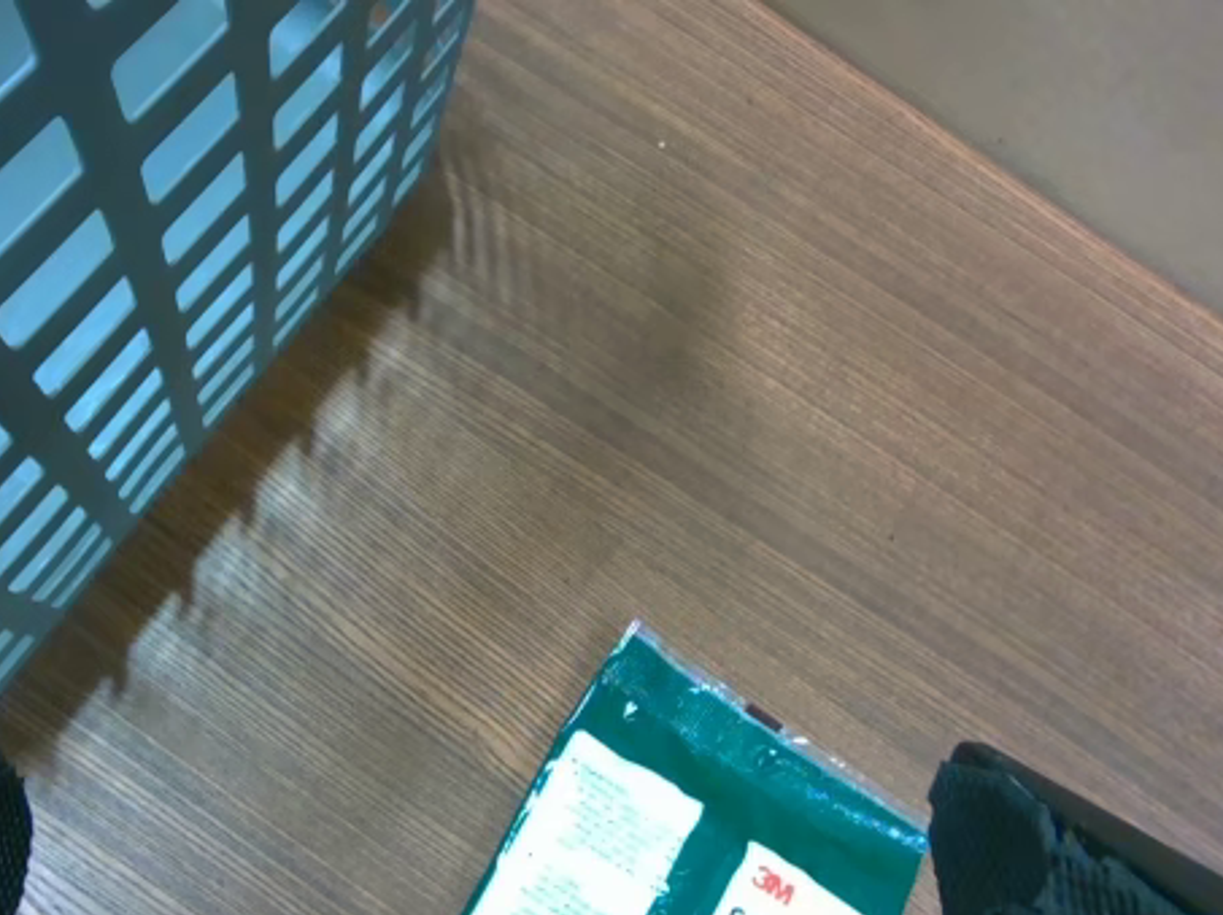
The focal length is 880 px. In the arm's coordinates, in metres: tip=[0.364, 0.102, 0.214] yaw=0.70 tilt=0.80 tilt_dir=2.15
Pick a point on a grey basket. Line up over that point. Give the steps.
Grey basket: at (1, 214)
Going straight down, the gripper lands at: (399, 791)
Offset right in the image ≈ -0.070 m
Offset up in the image ≈ 0.078 m
Image right, in the arm's axes = (cos(yaw), sin(yaw)) = (cos(0.70), sin(0.70)) = (0.765, 0.644)
Image up, in the arm's axes = (-sin(yaw), cos(yaw)) = (-0.644, 0.765)
Move = offset right * image right + offset up * image up = -0.070 * (0.765, 0.644) + 0.078 * (-0.644, 0.765) = (-0.104, 0.015) m
New position = tip + move = (0.364, 0.102) + (-0.104, 0.015) = (0.260, 0.117) m
Distance to move = sqrt((-0.104)^2 + 0.015^2) = 0.105 m
Lined up to begin with (within 0.02 m)? 0.105 >= 0.02, so no
